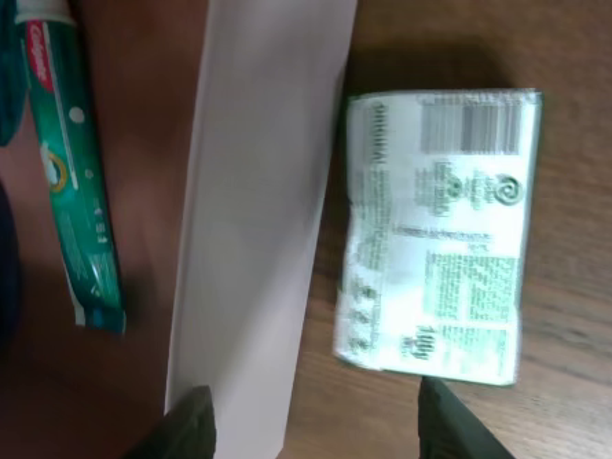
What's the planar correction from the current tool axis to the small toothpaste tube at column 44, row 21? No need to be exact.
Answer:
10 centimeters left, 8 centimeters up
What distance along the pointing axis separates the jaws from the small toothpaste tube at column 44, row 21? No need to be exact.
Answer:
11 centimeters
